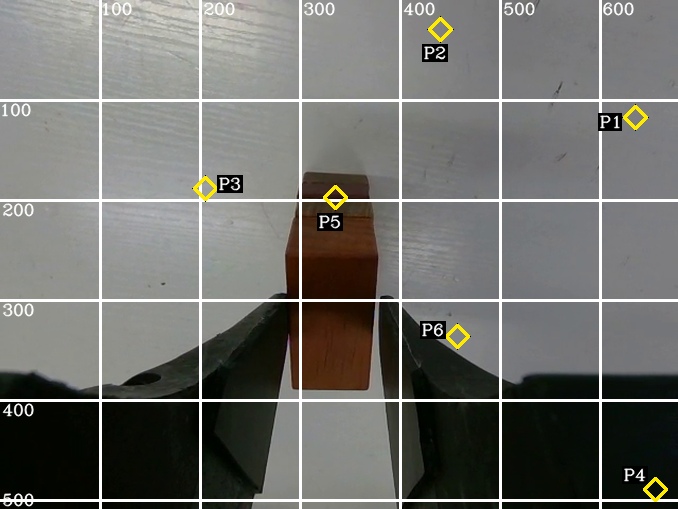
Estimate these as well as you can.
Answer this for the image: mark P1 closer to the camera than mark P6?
Yes

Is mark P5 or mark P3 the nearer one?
mark P5

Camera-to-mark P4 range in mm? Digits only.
29

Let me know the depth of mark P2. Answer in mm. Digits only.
168

